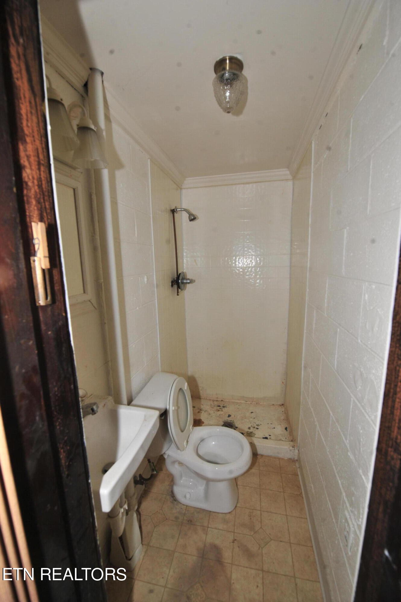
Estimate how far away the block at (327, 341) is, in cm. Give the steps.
Opposite edges: (314, 311), (335, 364)
Actual size ≈ 29.1 cm
Size in pixels = √((335 − 314)² + (364 − 311)²) = 57 px
Focal length ≈ 230 px
Distance from the camera = focal length × actual size / size in pixels = 230 × 29.1 / 57 = 117.4 cm
